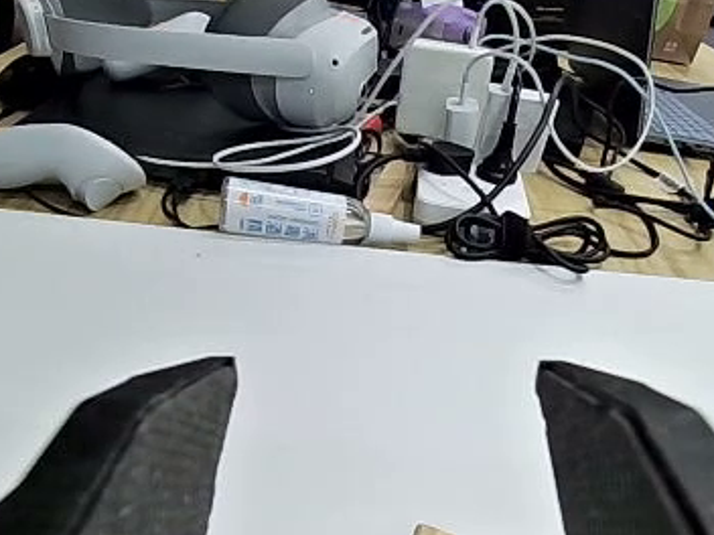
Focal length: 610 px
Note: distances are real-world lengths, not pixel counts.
Euclidean the point at (23, 191)–the point at (530, 195): 42.6 centimetres
depth of the point at (23, 191): 47.8 centimetres
camera-nearest of the point at (207, 483) and the point at (530, 195): the point at (207, 483)
sensor-to-point at (187, 197) distance: 49.7 centimetres
farther item, the point at (400, 529) vs the point at (313, 53): the point at (313, 53)
lens-to-point at (262, 23) distance: 50.9 centimetres
the point at (262, 23) ↔ the point at (187, 197) distance: 14.5 centimetres
